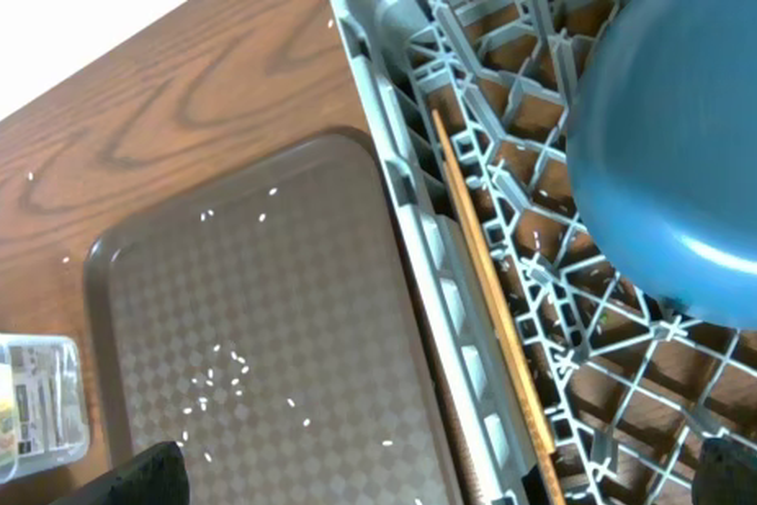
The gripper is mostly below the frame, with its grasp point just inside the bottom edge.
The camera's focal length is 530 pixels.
**Question:** How far are the tips of the gripper jaws from the thin wooden stick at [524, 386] in cm?
**Answer:** 24.1 centimetres

**Question:** Please estimate how far the tray at [262, 365] lies ahead of the gripper tips along its pointing axis. I need it in cm.
**Answer:** 28.5 centimetres

**Question:** Relative to my gripper, is the tray at [262, 365] on the left or the right?
**Answer:** left

